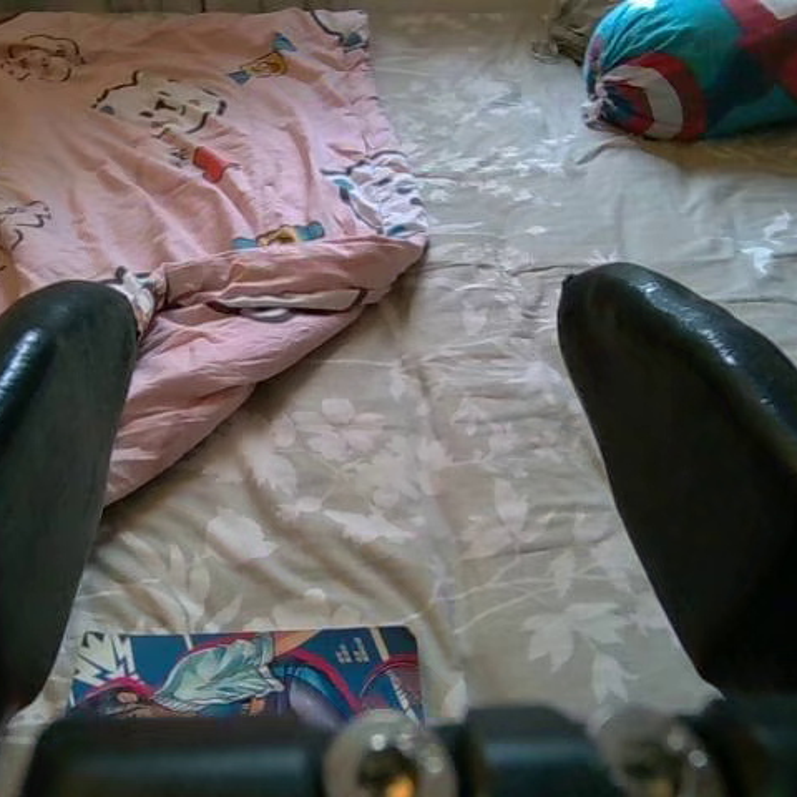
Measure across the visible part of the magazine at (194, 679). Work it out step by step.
Actual size ≈ 15.2 cm
Endpoints: (71, 682), (420, 674)
Size in pixels = √((420 − 71)² + (682 − 674)²) = 349 px
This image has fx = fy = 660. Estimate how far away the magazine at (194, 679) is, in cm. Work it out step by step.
Distance = focal length × actual size ÷ size in pixels = 660 × 15.2 ÷ 349 = 28.7 cm
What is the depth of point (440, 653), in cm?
30.8
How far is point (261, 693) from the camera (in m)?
0.283
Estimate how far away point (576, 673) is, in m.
0.308
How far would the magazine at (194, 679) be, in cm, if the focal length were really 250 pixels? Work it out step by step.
Distance = focal length × actual size ÷ size in pixels = 250 × 15.2 ÷ 349 = 10.9 cm
